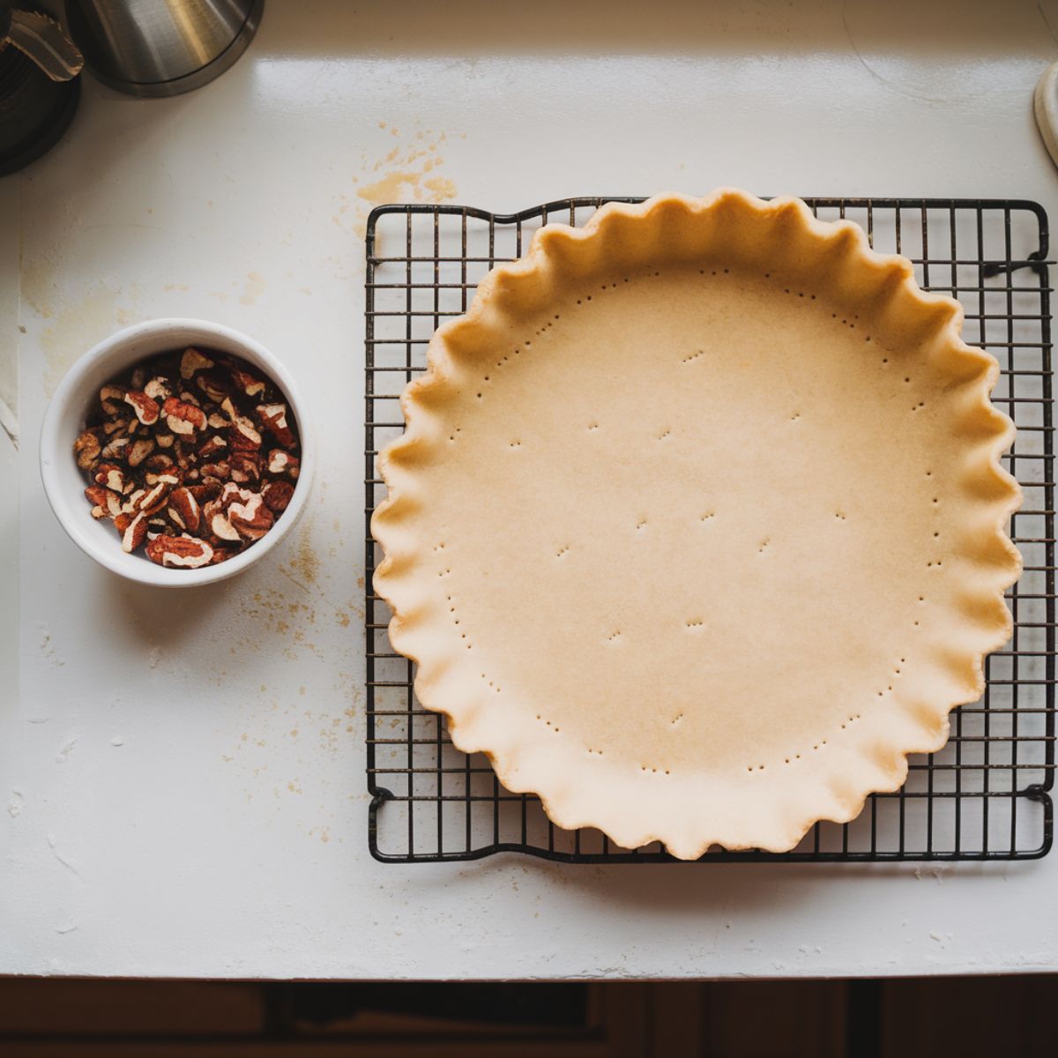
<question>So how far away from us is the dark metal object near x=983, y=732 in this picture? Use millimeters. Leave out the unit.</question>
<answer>608</answer>
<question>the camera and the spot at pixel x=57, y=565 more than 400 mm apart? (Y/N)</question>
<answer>Y</answer>
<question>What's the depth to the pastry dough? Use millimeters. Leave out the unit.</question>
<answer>588</answer>
